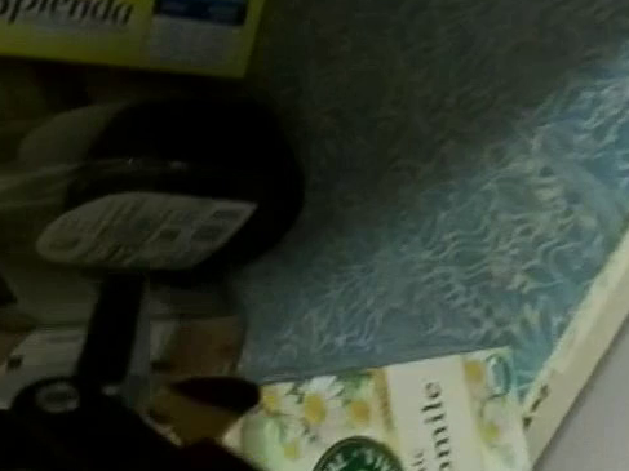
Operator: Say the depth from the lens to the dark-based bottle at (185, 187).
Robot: 0.367 m.
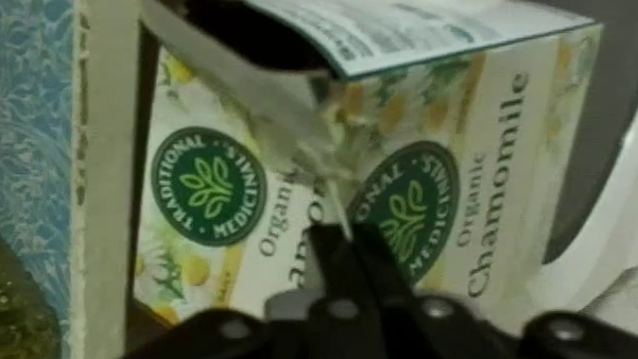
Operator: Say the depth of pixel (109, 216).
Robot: 0.257 m.
